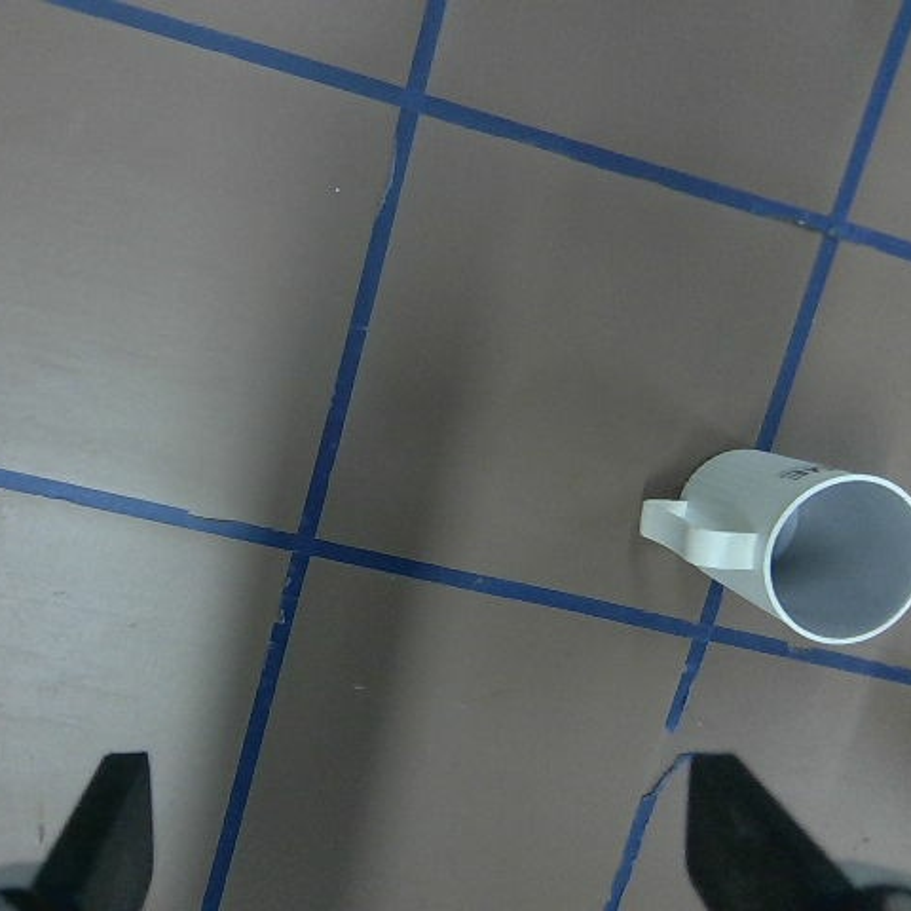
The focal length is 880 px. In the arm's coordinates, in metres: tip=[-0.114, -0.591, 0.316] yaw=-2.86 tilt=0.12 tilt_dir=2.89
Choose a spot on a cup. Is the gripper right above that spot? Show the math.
Cup: pixel (822, 545)
Going straight down, the gripper lands at: (307, 469)
Error right in the image ≈ 0.282 m
Error up in the image ≈ -0.047 m
Image right, in the arm's axes = (cos(yaw), sin(yaw)) = (cos(-2.86), sin(-2.86)) = (-0.961, -0.278)
Image up, in the arm's axes = (-sin(yaw), cos(yaw)) = (0.278, -0.961)
Move = error right × image right + error up × image up = 0.282 × (-0.961, -0.278) + (-0.047) × (0.278, -0.961) = (-0.284, -0.033) m
Goal = tip + move = (-0.114, -0.591) + (-0.284, -0.033) = (-0.398, -0.624) m
Length of the move = √((-0.284)² + (-0.033)²) = 0.286 m
Lined up (within 0.02 m)? 0.286 ≥ 0.02, so no
